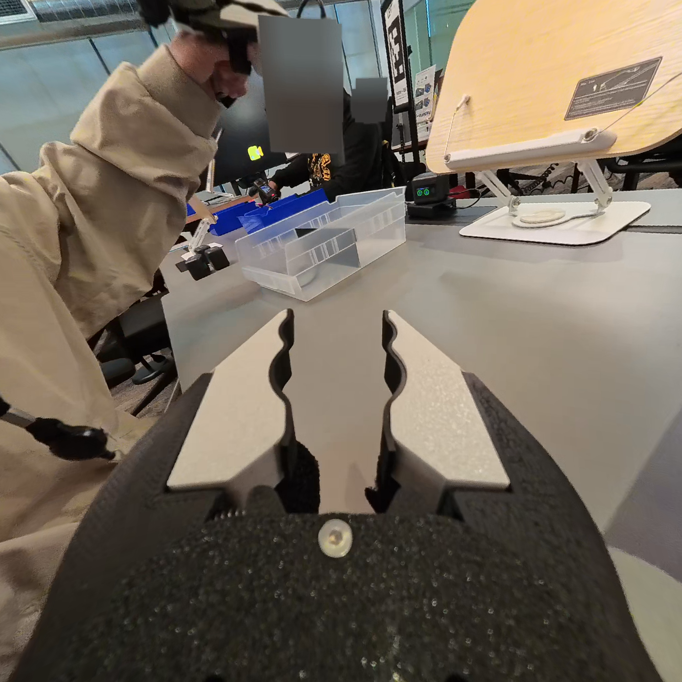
The surface at (557, 417) nearer to the lens than the surface at (253, 95)?
=> Yes.
distance from camera to the surface at (596, 334)?
=> 10.0 inches.
Along the camera's optical axis, how much farther is the surface at (589, 439) than the surface at (254, 478)?
=> 4.7 inches.
Depth estimate for the surface at (41, 58), please.
=> 132.6 inches.
Measure the straight-line distance from the surface at (41, 58) to the surface at (557, 417).
=> 232.6 inches.
Depth of the surface at (591, 411) from the viewer?
=> 7.8 inches.
How far apart, point to point, are the surface at (589, 439) and the surface at (253, 95)?
=> 174.3 inches.
